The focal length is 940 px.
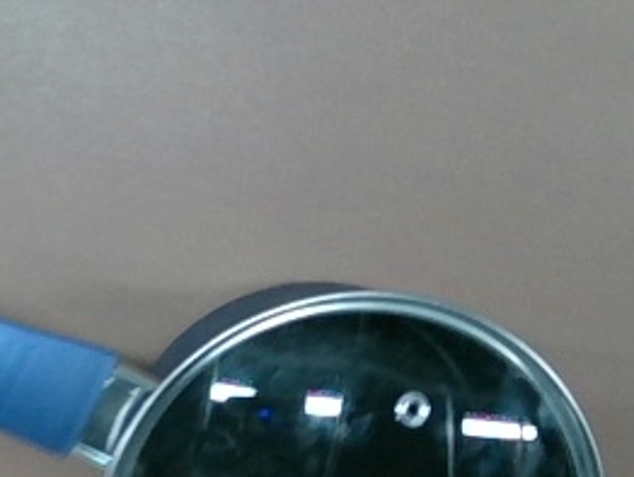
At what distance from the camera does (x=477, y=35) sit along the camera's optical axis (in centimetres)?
38.8

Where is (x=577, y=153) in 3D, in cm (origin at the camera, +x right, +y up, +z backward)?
(10.3, 3.3, -39.9)

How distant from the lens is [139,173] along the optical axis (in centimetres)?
36.5

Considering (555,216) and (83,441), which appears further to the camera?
(555,216)

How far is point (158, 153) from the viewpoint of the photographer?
366mm

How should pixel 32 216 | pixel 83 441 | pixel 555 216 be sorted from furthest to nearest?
pixel 555 216 > pixel 32 216 > pixel 83 441

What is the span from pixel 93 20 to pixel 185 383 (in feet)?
0.49

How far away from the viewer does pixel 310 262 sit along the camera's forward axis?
38.1 cm

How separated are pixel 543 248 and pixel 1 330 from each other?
0.22 m

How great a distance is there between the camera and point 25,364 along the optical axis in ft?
0.93

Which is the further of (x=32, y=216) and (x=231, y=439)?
(x=32, y=216)

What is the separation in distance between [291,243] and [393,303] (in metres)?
0.09

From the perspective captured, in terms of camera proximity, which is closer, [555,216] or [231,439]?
[231,439]

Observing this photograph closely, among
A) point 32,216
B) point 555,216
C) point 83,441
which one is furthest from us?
point 555,216

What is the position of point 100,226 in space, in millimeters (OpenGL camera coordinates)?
(-85, 5, -363)

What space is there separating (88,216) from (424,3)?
15.4cm

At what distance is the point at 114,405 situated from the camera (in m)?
0.30

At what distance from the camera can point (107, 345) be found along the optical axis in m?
0.37

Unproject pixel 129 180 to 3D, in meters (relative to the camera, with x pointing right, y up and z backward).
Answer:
(-0.073, 0.022, -0.364)

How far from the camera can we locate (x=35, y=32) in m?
0.35

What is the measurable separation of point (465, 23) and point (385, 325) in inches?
5.53

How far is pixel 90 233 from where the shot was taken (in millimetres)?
362

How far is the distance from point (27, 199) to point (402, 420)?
0.543 feet
